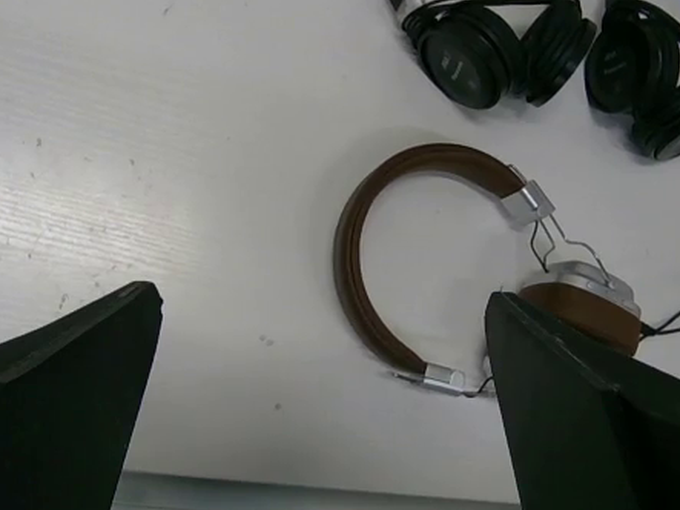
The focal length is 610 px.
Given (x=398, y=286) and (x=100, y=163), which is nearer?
(x=100, y=163)

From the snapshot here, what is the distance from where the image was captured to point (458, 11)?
373mm

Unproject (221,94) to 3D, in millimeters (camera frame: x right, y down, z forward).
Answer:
(-74, -101, 375)

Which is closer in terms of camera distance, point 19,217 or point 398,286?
point 19,217

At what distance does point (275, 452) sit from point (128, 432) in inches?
9.88

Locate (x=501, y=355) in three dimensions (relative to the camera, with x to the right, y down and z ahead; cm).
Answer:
(3.6, 2.2, 13.6)

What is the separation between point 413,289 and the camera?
40.7cm

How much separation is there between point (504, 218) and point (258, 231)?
7.03 inches

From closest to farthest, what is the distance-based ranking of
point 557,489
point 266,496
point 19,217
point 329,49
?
1. point 557,489
2. point 19,217
3. point 266,496
4. point 329,49

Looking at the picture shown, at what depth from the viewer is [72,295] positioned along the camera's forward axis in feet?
1.12

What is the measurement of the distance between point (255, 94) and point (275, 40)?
4.0 cm

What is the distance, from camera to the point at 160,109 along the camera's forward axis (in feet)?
1.19

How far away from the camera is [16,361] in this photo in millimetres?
94

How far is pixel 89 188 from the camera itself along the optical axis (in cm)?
34.7

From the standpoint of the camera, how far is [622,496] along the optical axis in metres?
0.08

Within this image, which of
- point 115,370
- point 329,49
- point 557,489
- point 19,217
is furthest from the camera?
point 329,49

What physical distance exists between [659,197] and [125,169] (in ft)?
1.32

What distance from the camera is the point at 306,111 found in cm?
39.1

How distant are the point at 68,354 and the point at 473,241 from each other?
1.148ft

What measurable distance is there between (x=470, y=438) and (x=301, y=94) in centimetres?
25.7

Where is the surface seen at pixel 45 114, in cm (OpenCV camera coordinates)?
(-16.9, -8.1, 34.2)

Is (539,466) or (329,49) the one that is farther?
(329,49)

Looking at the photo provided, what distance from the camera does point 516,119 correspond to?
44.2 cm
